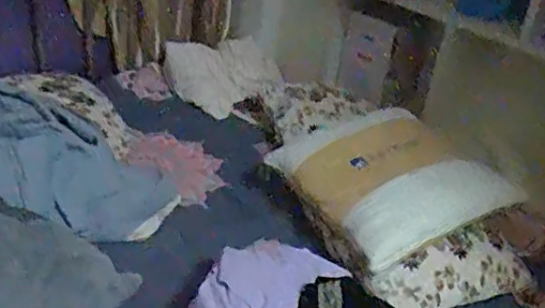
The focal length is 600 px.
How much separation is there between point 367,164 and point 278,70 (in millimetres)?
644

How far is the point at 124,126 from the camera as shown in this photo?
1.420 m

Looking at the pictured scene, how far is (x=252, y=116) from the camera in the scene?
1542mm

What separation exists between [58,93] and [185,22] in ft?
1.401

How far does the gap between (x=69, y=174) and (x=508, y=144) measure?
957 mm

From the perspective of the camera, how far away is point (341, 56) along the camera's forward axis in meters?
1.703

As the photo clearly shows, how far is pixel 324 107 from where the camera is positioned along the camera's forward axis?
4.692 feet

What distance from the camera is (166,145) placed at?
4.727ft

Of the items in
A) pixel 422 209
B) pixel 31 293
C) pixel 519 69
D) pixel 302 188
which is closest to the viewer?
pixel 31 293

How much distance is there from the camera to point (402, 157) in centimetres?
117.3

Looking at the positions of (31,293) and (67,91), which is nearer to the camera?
(31,293)

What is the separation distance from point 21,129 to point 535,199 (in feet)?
3.599

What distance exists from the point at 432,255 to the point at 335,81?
84.7 cm

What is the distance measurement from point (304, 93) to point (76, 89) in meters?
0.534

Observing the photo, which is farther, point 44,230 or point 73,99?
point 73,99

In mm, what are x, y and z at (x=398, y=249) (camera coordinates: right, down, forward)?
(209, 158, 997)

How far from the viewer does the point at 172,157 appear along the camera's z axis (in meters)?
1.445

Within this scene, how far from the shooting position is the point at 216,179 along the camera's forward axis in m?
1.285

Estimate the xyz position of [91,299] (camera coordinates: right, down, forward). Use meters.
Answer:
(-0.281, 0.226, 0.937)

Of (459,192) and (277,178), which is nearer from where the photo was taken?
(459,192)

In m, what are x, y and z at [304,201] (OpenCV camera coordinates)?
(0.063, 0.093, 1.188)

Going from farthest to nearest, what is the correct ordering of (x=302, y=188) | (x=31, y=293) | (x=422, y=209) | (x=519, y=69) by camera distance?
1. (x=519, y=69)
2. (x=302, y=188)
3. (x=422, y=209)
4. (x=31, y=293)

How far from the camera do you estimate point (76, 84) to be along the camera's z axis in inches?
56.08
